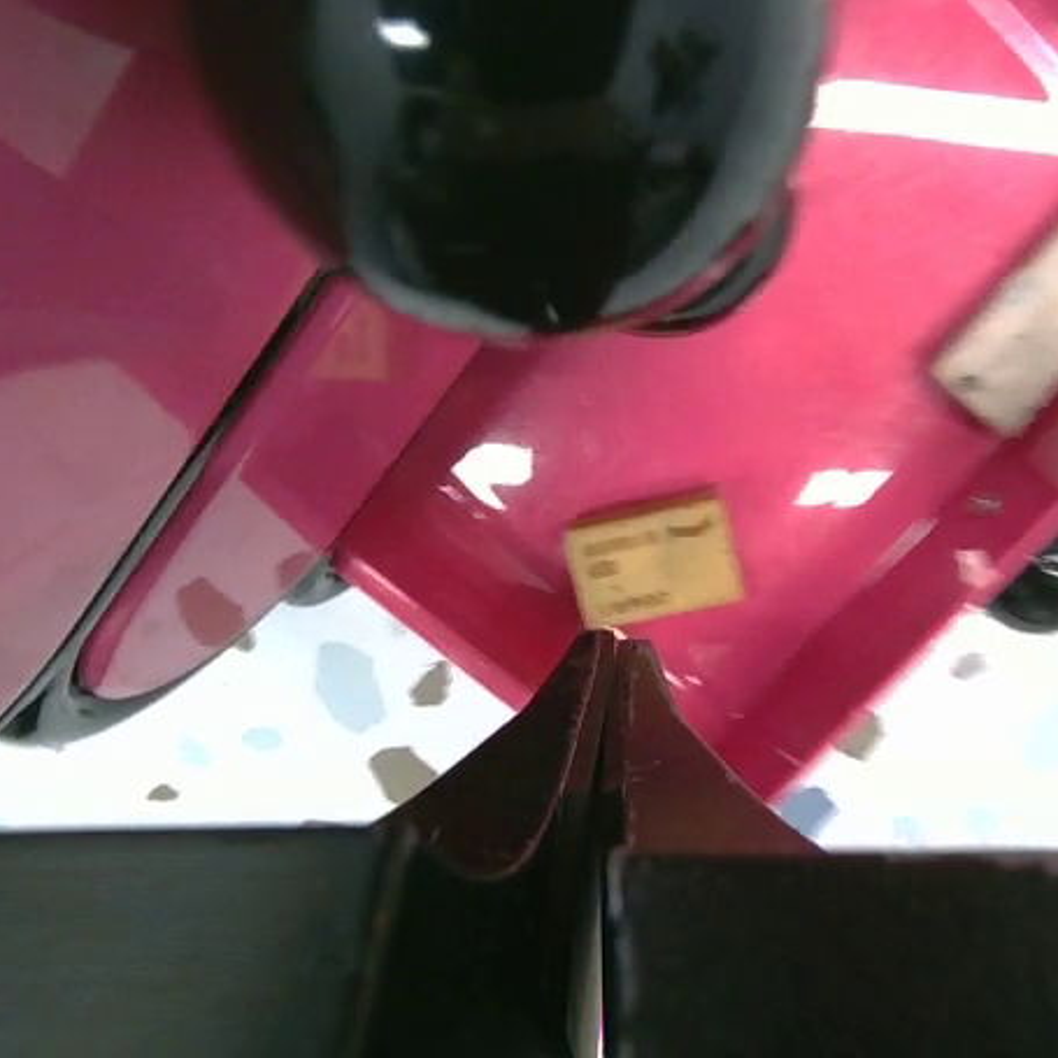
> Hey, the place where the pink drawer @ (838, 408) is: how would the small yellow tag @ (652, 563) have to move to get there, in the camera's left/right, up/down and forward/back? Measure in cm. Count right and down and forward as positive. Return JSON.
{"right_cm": 3.8, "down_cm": -3.2, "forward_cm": 0.8}
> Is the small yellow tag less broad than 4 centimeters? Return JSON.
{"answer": true}
